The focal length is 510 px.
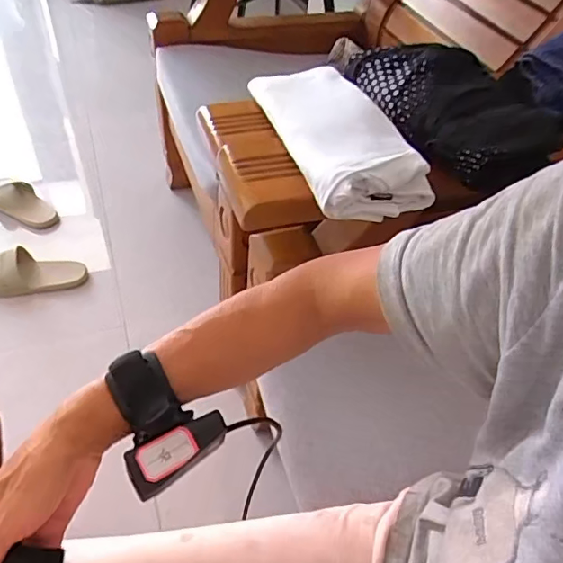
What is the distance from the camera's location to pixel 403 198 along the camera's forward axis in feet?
1.826

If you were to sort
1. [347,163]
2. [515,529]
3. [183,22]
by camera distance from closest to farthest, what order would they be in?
[515,529] → [347,163] → [183,22]

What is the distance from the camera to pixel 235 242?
77.0 cm

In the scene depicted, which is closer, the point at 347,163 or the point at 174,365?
the point at 174,365

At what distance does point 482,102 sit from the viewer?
60.8 cm

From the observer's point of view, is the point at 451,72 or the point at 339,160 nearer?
the point at 339,160

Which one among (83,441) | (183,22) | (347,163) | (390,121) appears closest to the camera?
(83,441)

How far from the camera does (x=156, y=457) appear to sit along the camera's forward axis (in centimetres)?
33.5

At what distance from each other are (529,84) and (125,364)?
648mm

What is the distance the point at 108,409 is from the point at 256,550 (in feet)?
0.625

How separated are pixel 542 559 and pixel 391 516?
25.0 cm

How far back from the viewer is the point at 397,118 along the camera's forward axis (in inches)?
24.49

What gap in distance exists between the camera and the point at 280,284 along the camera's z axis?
0.351 metres

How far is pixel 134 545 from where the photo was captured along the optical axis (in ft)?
1.505

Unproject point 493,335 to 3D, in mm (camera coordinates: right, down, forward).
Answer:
(104, 26, 250)

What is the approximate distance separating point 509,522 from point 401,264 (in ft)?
0.456

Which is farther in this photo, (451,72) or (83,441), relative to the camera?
(451,72)

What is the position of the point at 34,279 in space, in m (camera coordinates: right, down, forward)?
(-0.543, -0.005, 1.123)

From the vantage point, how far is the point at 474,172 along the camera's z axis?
55.6cm

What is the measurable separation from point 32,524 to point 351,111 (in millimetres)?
509

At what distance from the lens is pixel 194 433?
1.146 feet

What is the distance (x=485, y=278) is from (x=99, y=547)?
0.423m

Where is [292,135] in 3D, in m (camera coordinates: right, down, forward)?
(0.013, -0.166, 0.581)
